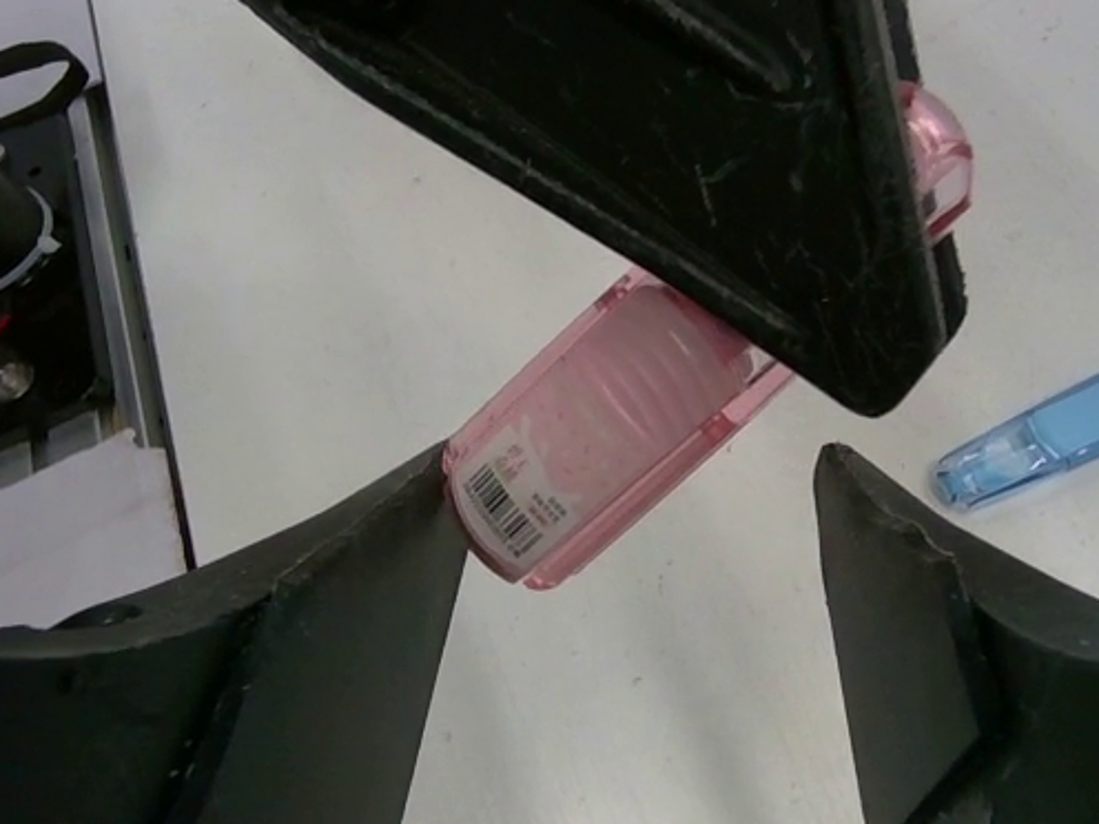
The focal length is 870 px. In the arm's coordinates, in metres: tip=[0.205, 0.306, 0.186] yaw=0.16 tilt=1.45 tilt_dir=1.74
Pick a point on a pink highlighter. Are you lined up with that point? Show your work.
Pink highlighter: at (648, 382)
Spot straight below the gripper: (644, 463)
Error right in the picture ~ 0.006 m
Error up in the picture ~ -0.009 m (measured in the arm's xy plane; from this camera angle, the point appears above the landing spot)
Picture right, in the arm's axes = (cos(yaw), sin(yaw)) = (cos(0.16), sin(0.16)) = (0.987, 0.159)
Picture up, in the arm's axes = (-sin(yaw), cos(yaw)) = (-0.159, 0.987)
Move = error right * picture right + error up * picture up = 0.006 * (0.987, 0.159) + (-0.009) * (-0.159, 0.987) = (0.007, -0.008) m
New position = tip + move = (0.205, 0.306) + (0.007, -0.008) = (0.212, 0.298) m
Distance to move = sqrt(0.007**2 + (-0.008)**2) = 0.011 m
Lined up (within 0.02 m)? 0.011 < 0.02, so yes
